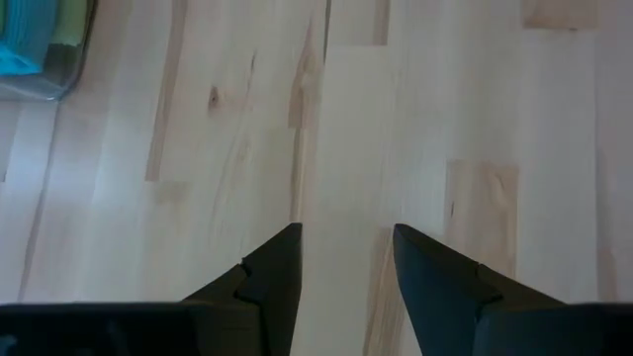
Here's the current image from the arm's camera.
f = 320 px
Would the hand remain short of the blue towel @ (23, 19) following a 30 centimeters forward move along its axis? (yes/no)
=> No
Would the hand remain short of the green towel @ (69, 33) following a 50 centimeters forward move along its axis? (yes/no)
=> No
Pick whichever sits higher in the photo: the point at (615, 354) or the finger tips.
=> The finger tips
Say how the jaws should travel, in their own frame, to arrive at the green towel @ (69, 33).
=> Left: 21.5 centimeters, up: 8.1 centimeters and forward: 18.7 centimeters
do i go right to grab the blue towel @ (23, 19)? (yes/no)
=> No
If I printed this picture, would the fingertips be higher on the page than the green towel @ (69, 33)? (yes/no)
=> No
